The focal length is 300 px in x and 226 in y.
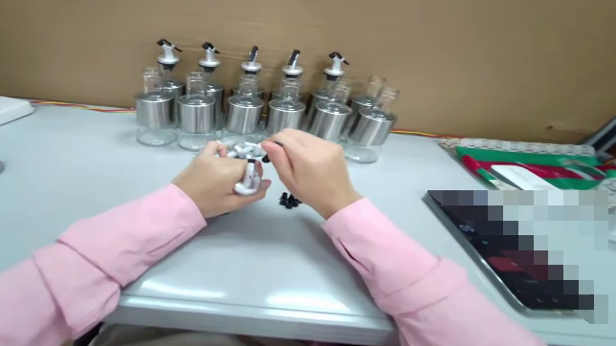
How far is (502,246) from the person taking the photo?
0.39 metres

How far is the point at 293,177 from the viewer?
0.28m

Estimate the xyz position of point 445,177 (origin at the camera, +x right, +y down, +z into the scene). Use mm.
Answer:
(194, 1, 503)

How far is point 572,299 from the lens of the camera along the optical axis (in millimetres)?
367

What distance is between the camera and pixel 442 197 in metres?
0.44

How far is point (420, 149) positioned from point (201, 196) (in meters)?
0.41

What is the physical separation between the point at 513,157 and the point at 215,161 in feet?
1.72

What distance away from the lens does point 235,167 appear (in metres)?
0.29

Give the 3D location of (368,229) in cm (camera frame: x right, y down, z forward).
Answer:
(4.7, 6.0, 29.6)

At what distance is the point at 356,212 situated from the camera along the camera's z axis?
0.30 meters

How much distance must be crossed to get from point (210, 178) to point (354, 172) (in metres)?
0.26

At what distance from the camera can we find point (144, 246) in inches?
10.16

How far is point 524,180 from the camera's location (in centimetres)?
53.1

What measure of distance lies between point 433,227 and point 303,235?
16.1 centimetres

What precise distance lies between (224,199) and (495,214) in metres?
0.30

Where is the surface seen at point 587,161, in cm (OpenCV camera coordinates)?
(46.9, -3.9, 63.2)

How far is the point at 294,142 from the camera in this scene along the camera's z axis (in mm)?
268

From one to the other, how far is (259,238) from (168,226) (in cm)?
10.0
